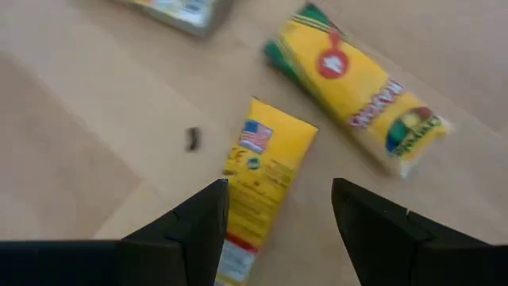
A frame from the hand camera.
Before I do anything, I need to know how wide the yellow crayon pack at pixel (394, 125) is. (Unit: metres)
About 0.031 metres across.
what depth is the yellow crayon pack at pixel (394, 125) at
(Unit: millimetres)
Estimated at 113 millimetres.
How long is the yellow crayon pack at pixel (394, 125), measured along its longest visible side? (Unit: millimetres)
Probably 88 millimetres.
